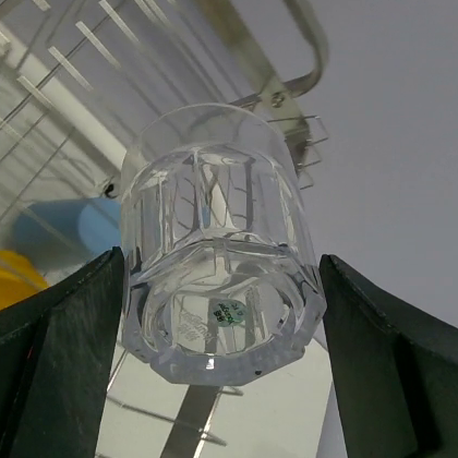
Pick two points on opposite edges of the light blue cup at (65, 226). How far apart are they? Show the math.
Physical span ≈ 7.2 cm
Edges: (64, 201), (69, 266)
Span in the image = sqrt((69 - 64)^2 + (266 - 201)^2) = 65 px
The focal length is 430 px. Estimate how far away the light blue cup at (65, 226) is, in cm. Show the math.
Distance from the camera = focal length * physical span / span in the image = 430 * 7.2 / 65 = 47.6 cm
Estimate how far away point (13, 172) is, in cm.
53.7
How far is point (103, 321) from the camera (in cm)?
11.6
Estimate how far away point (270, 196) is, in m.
0.15
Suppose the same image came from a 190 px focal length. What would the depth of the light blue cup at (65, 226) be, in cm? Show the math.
Distance from the camera = focal length * physical span / span in the image = 190 * 7.2 / 65 = 21.0 cm
